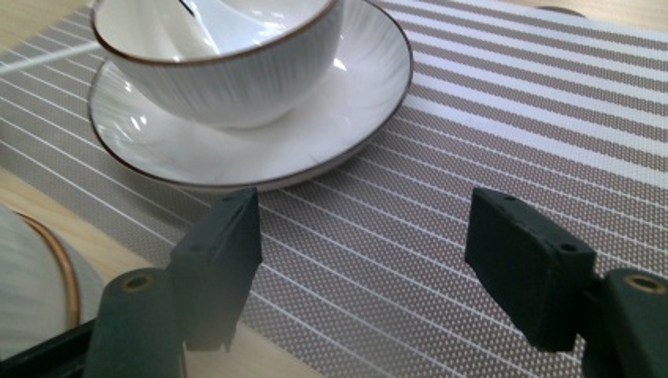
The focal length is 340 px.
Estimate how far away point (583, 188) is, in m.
0.171
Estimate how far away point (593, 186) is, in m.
0.172
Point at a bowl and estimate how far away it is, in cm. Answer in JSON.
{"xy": [226, 60], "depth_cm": 12.6}
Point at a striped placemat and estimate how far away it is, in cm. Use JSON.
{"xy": [530, 118], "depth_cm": 20.1}
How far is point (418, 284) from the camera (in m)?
0.149
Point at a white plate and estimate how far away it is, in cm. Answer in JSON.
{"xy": [186, 153], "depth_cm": 18.9}
